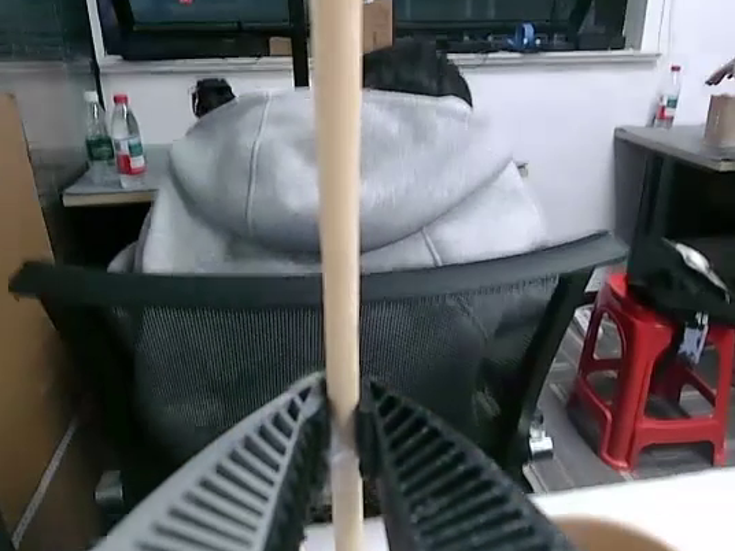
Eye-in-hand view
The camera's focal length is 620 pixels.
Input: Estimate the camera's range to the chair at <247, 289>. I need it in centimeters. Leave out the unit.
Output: 49
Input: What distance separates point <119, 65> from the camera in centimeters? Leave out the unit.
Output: 180
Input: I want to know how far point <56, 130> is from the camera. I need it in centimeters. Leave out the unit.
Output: 136
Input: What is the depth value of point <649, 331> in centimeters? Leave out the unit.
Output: 133
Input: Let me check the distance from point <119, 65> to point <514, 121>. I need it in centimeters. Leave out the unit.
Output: 124
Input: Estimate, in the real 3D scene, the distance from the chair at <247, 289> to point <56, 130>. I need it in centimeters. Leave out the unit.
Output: 110
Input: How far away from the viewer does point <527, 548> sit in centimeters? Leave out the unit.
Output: 8
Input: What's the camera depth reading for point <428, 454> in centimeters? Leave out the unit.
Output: 10
